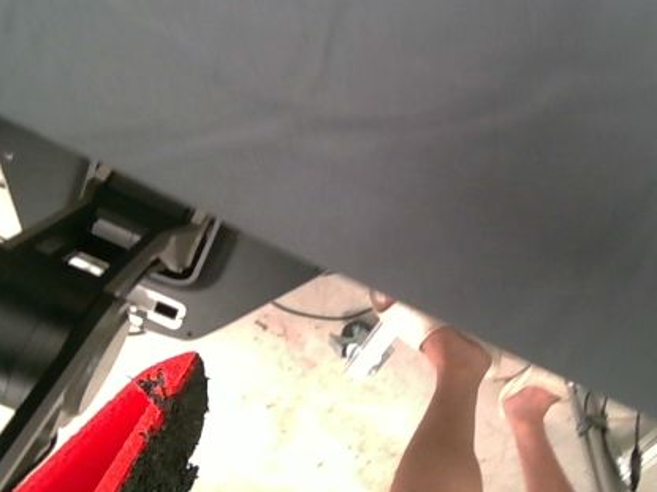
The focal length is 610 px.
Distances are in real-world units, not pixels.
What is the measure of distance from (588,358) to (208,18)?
234 millimetres

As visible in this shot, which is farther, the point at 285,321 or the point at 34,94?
the point at 285,321

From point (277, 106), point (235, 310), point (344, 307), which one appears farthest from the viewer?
point (344, 307)

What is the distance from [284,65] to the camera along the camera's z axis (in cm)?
24.1

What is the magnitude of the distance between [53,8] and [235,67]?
0.074m

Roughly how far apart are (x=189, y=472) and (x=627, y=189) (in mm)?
216

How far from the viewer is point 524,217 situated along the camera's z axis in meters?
0.258

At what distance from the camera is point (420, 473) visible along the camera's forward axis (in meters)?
0.884

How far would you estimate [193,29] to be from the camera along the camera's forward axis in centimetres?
23.8

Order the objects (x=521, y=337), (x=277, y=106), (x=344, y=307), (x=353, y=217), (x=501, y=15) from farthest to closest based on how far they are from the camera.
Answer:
(x=344, y=307), (x=521, y=337), (x=353, y=217), (x=277, y=106), (x=501, y=15)

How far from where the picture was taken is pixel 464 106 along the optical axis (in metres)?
0.237

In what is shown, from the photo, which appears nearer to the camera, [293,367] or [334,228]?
[334,228]

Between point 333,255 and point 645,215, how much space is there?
14.0 cm

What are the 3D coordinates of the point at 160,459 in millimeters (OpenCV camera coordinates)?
(-22, 28, 83)

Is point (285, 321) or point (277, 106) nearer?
point (277, 106)

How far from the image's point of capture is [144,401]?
3.35 inches

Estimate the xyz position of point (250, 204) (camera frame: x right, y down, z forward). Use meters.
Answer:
(-0.034, -0.019, 0.279)

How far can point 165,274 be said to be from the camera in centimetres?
98.3

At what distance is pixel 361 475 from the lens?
1.557 meters

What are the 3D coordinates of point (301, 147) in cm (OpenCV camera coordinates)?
(-1.1, -4.2, 25.9)

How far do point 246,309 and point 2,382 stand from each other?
494mm

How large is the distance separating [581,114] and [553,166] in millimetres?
25

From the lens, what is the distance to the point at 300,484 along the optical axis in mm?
1572
